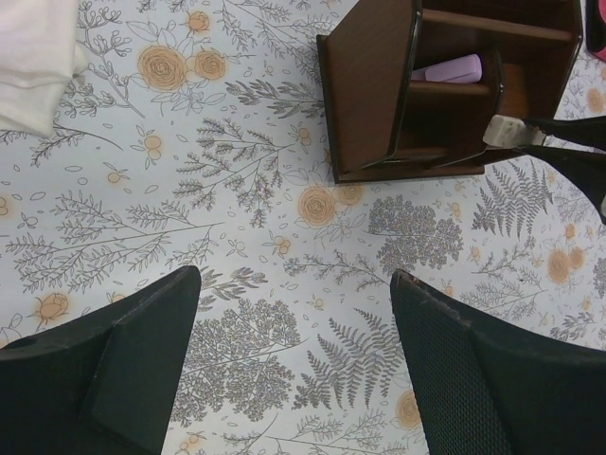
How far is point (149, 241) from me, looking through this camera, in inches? 11.9 in
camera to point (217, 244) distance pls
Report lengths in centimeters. 32.3 cm
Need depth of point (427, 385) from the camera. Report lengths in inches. 4.2 in
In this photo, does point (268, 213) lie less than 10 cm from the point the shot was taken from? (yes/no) no
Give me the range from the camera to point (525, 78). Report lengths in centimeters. 35.6 cm
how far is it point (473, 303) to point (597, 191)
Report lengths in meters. 0.253 m
